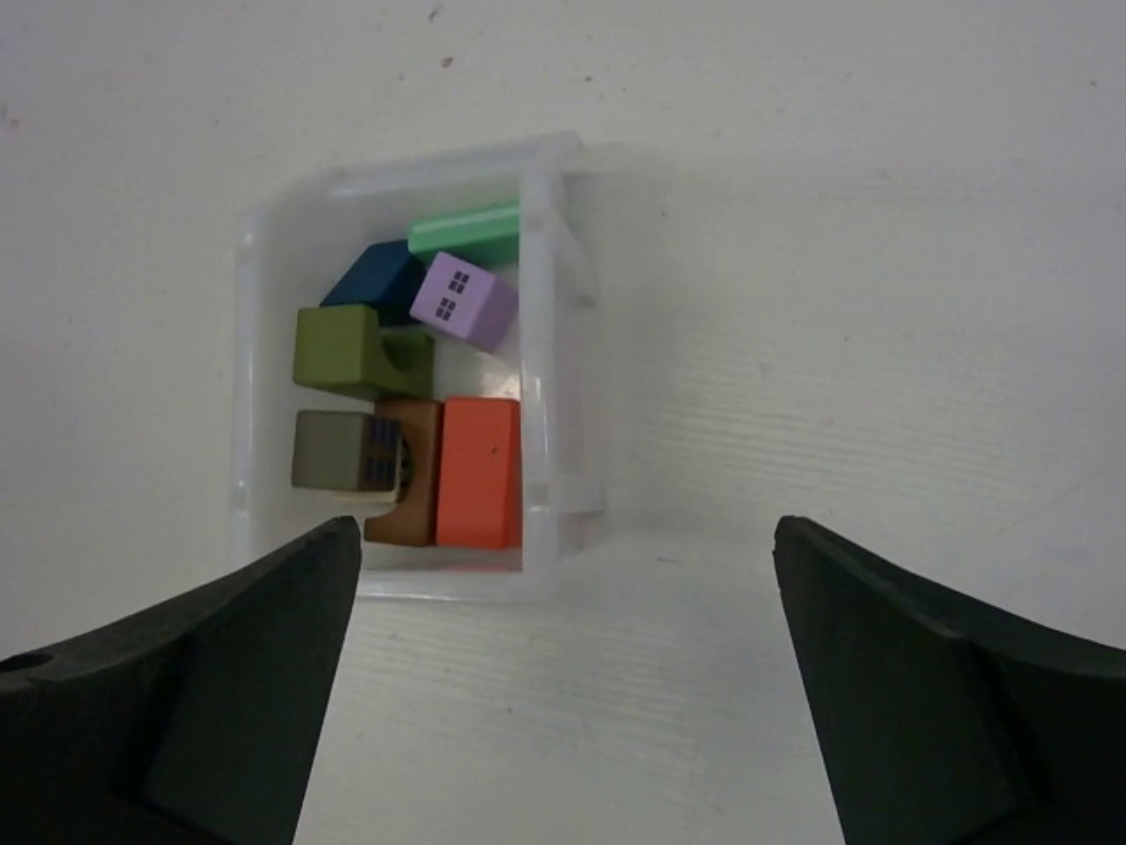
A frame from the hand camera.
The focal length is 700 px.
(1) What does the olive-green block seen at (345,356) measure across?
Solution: about 0.036 metres
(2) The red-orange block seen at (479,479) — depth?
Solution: about 0.267 metres
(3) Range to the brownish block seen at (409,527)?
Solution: about 0.276 metres
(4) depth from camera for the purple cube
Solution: about 0.285 metres
